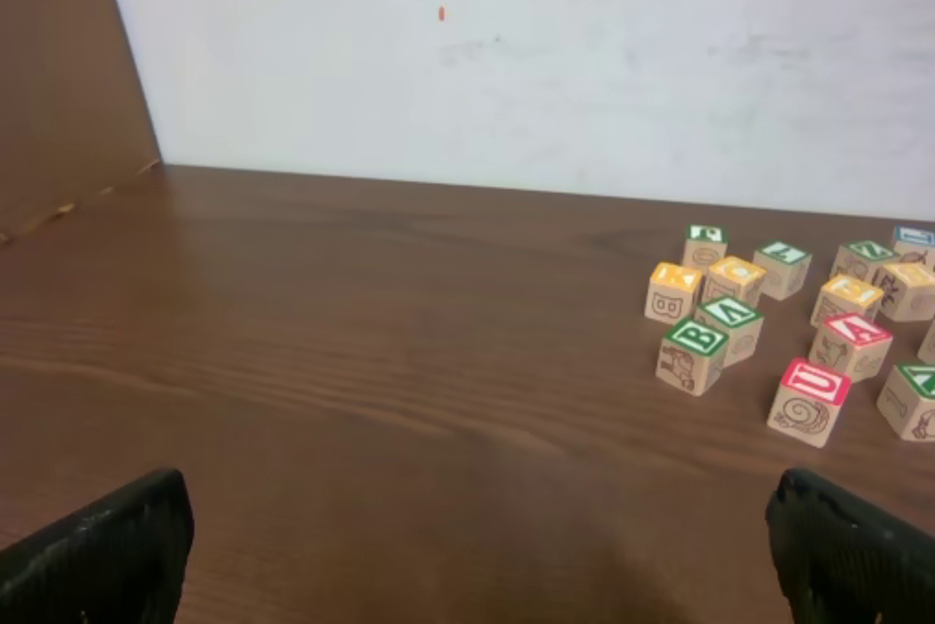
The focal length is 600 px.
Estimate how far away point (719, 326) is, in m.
0.368
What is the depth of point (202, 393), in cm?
36.4
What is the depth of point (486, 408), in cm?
35.0
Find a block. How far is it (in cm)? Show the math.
Pixel: (813, 389)
Opposite edges: (794, 435), (823, 367)
Apparent size = sqrt((823 - 794)**2 + (435 - 367)**2) = 74 px
Real size ~ 4.0 cm
Depth = focal length * real size / apparent size = 600 * 4.0 / 74 = 32.4 cm
